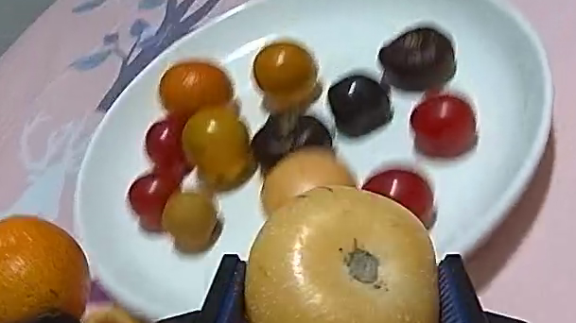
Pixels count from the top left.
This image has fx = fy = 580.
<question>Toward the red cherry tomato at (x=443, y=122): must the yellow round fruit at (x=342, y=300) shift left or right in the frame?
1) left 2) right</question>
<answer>2</answer>
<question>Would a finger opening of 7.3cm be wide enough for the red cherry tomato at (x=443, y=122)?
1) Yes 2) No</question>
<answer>1</answer>
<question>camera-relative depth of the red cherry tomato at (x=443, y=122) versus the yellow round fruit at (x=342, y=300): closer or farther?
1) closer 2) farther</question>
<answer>2</answer>
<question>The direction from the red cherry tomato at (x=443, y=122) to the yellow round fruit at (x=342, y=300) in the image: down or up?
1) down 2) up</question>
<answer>1</answer>
